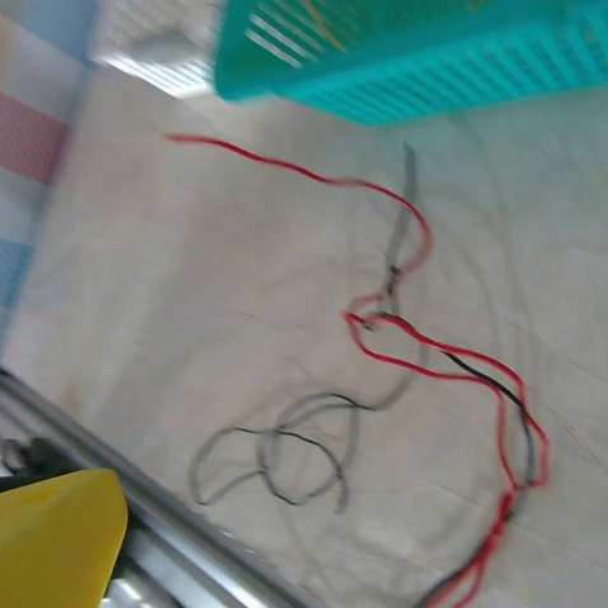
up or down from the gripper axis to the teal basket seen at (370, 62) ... up
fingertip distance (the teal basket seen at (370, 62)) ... 186 millimeters
